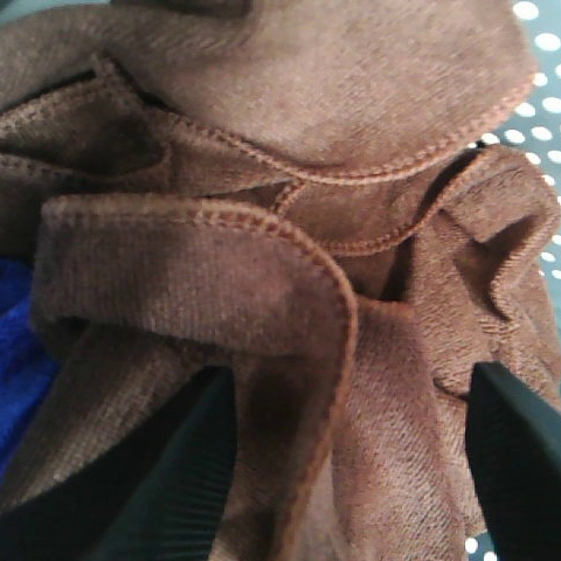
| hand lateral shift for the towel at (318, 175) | Left 0.7 centimeters. |
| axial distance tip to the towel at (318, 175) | 4.1 centimeters. |
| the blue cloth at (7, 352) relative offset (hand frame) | Left 6.7 centimeters / up 1.4 centimeters / back 0.1 centimeters. |
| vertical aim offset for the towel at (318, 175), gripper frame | Up 4.0 centimeters. |
